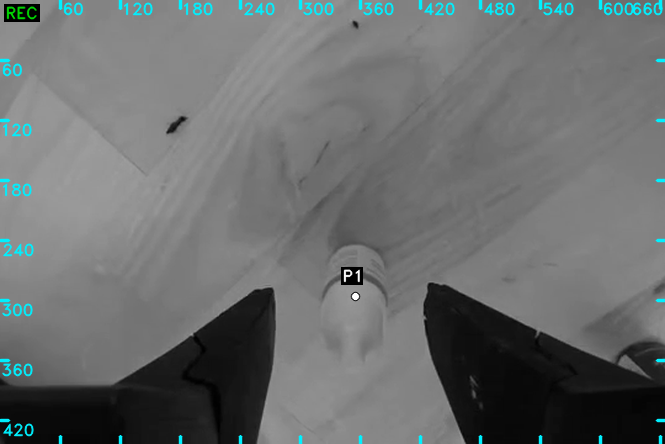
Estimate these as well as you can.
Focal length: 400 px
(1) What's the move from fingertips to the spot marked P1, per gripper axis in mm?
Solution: right: 2, then down: 0, then back: 0
